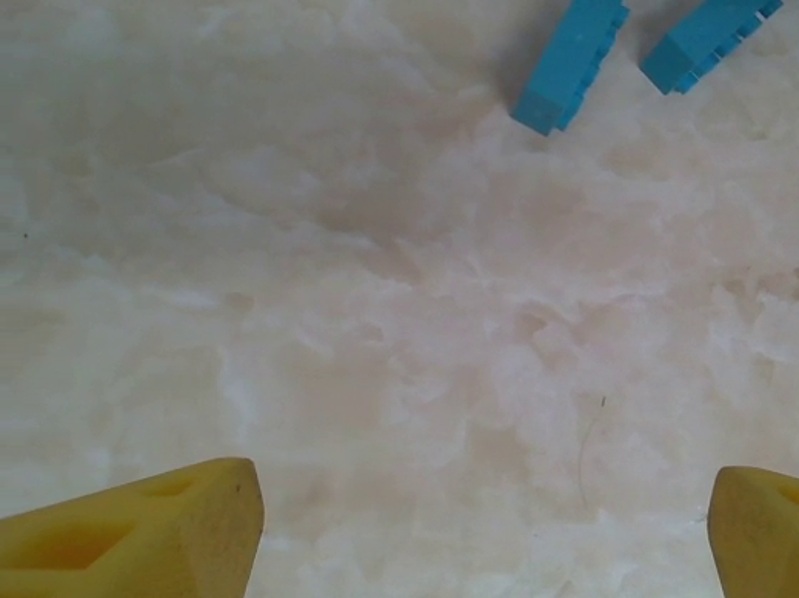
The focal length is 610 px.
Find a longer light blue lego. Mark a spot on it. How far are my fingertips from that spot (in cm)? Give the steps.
Where the fingertips would meet: pixel (487, 493), depth ≈ 9.4 cm
Longer light blue lego: pixel (716, 28), depth ≈ 26.1 cm
Forward = object depth - fingertip depth = 26.1 - 9.4 = 16.7 cm
Right of the fingertips ≈ 10.1 cm
Down from the fingertips ≈ -14.0 cm
Total distance = √(forward² + right² + down²) = √(16.7² + 10.1² + (-14.0)²) = 24.0 cm
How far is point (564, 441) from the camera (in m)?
0.254
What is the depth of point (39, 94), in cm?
24.9
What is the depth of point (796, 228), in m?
0.285
